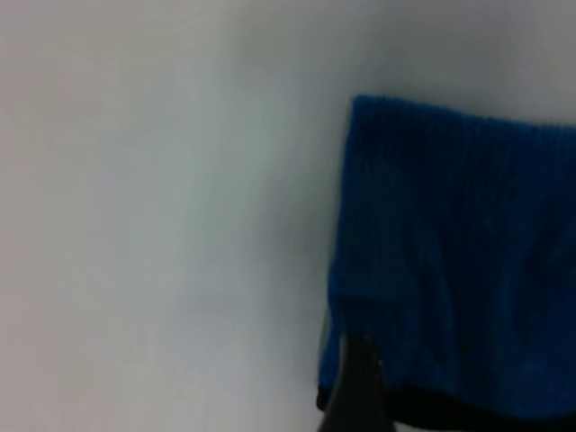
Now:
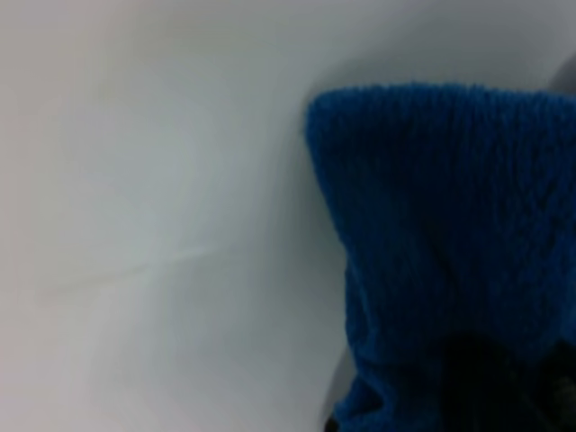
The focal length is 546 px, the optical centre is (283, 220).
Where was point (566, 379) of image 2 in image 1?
on the gripper
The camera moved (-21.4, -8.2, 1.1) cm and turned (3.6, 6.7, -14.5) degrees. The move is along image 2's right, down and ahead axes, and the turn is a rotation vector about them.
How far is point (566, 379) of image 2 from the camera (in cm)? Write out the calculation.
In image 1: it moves with the camera, so can't triangulate
Estimated depth ≈ 10.7 cm
